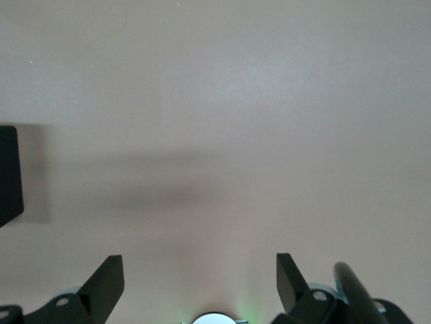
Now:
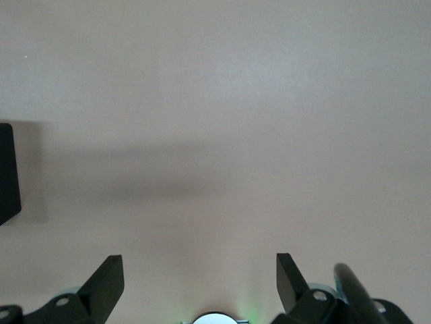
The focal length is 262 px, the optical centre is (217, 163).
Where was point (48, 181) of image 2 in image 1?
[51, 183]
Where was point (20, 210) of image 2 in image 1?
[22, 211]
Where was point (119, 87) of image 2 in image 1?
[120, 90]
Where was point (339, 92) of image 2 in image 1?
[332, 95]
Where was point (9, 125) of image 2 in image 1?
[14, 127]
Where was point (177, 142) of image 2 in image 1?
[176, 144]
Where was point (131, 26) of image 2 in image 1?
[132, 32]
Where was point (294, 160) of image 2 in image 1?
[290, 161]
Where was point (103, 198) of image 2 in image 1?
[104, 199]
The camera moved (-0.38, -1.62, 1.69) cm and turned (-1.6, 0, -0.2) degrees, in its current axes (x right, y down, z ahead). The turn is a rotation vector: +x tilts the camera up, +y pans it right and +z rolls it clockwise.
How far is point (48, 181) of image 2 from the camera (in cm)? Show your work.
In image 1: (51, 183)
Lens distortion: small
Corrected for the turn = (51, 183) rotated by (1.6, 0, 0.2) degrees = (51, 175)
Shift in y = 175 - 181 = -6 px, too small to triangulate
Estimated depth: about 63.6 cm
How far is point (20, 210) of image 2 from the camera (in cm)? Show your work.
In image 1: (22, 211)
Lens distortion: small
Corrected for the turn = (22, 211) rotated by (1.6, 0, 0.2) degrees = (23, 203)
Shift in y = 203 - 210 = -7 px, too small to triangulate
Estimated depth: about 63.9 cm
